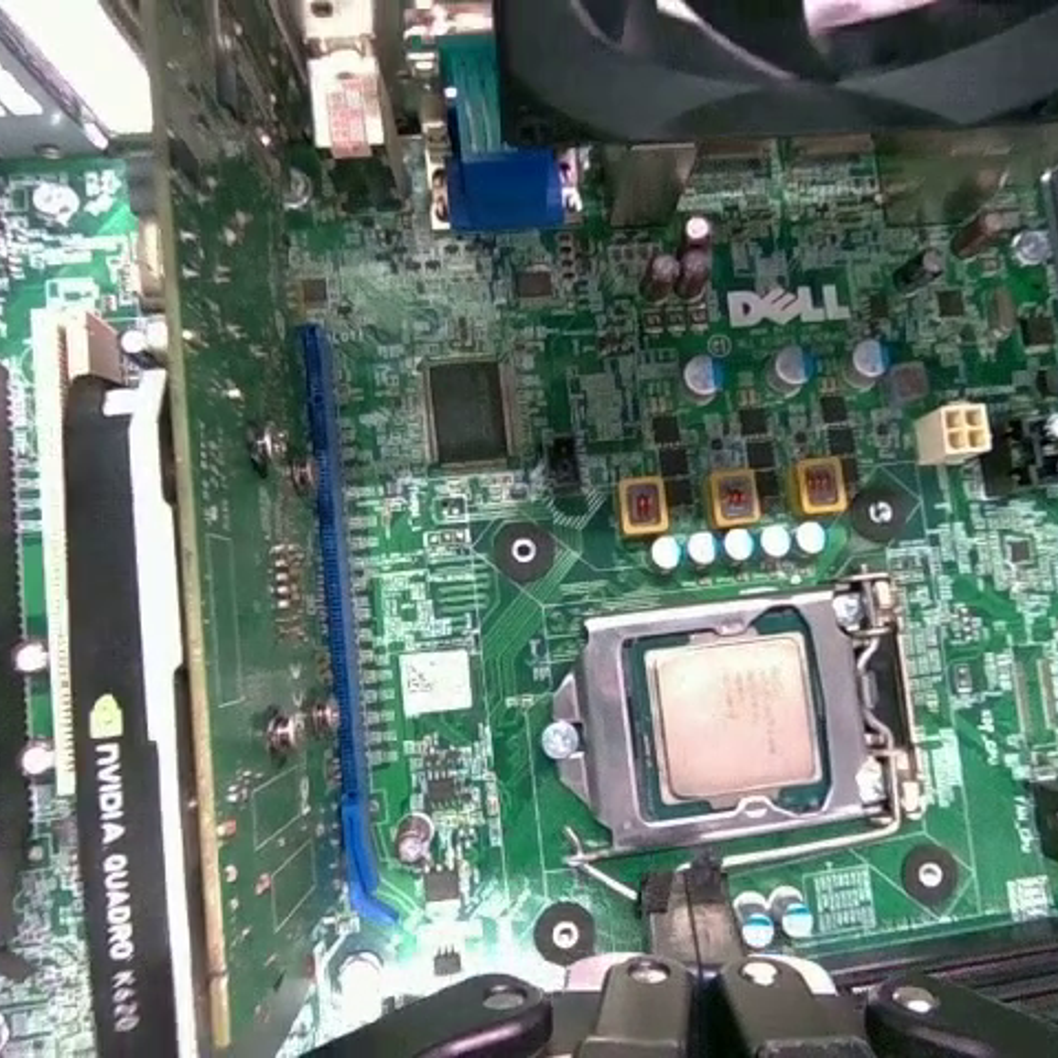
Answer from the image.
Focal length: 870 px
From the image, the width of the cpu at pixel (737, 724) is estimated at 3 cm.
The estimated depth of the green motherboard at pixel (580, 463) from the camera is 18 cm.
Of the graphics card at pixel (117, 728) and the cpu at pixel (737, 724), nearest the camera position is the graphics card.
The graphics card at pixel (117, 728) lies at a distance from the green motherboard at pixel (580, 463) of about 10 cm.
